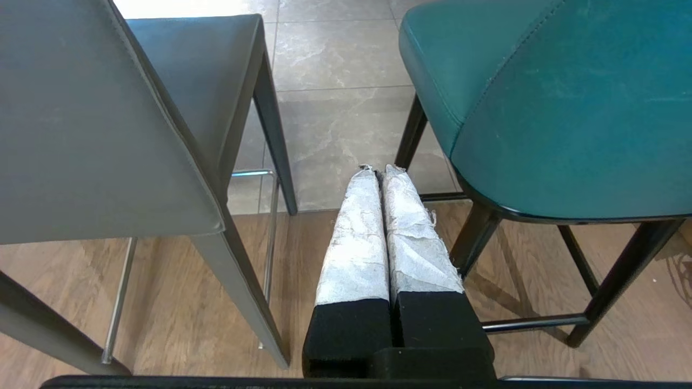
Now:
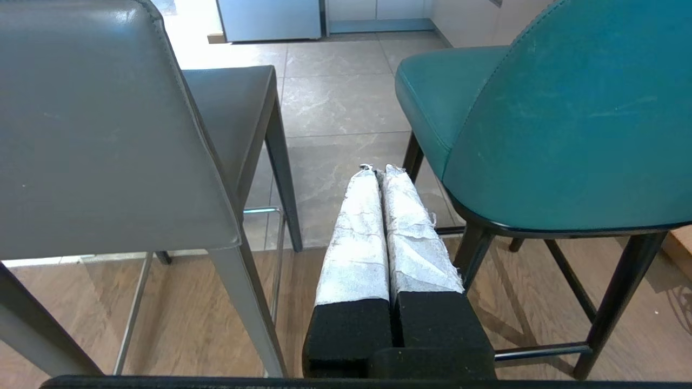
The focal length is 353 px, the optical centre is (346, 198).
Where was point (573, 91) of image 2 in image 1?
[630, 68]
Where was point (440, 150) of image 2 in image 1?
[450, 123]
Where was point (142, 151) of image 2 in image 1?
[95, 134]
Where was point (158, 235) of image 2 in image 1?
[130, 223]
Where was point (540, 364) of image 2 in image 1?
[535, 331]
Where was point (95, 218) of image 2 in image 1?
[53, 206]
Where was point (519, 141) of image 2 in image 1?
[549, 125]
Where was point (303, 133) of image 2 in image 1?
[297, 87]
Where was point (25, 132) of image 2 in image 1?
out of view
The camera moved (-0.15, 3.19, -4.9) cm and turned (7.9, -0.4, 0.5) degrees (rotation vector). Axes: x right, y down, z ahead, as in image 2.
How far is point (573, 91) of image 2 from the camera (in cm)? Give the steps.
Same point in image 1: (630, 68)
Lens distortion: small
Corrected for the turn = (630, 68) rotated by (-7.9, 0.4, -0.5) degrees = (622, 118)
Shift in x = 622 - 573 = 49 px
Pixels from centre = 622 - 346 = 276 px
Depth = (focal length * move right - pixels from centre * move ahead) / shift = (353 * (-0.15) - 276 * (-4.9)) / 49 = (-52.95 - (-1352.4)) / 49 = 1299.45 / 49 = 26.5 cm
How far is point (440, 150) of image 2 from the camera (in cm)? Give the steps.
Same point in image 1: (450, 123)
Lens distortion: small
Corrected for the turn = (450, 123) rotated by (-7.9, 0.4, -0.5) degrees = (450, 172)
Shift in y = 172 - 150 = 22 px
Pixels from centre = 172 - 198 = -26 px
Depth = (focal length * move down - pixels from centre * move ahead) / shift = (353 * 3.19 - (-26) * (-4.9)) / 22 = (1126.07 - 127.4) / 22 = 998.67 / 22 = 45.4 cm
